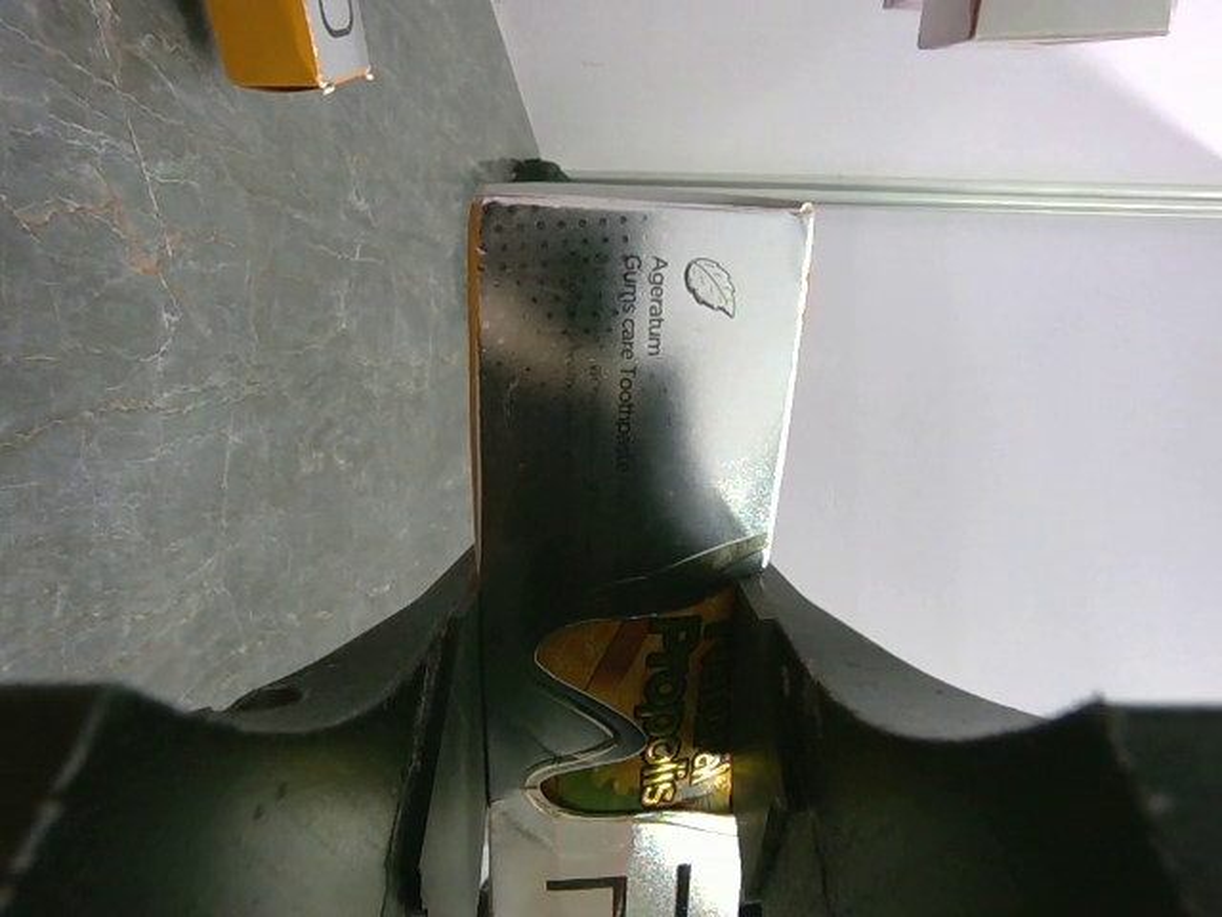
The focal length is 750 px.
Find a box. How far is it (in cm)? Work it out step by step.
Pixel: (281, 46)
Edges: (220, 45), (365, 45)
Span in the image = 365 - 220 = 145 px
Actual span ≈ 5.5 cm
Distance = focal length · actual span / span in the image = 750 · 5.5 / 145 = 28.4 cm
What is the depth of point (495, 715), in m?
0.11
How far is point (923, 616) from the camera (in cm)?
86.7
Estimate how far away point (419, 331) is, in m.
0.54
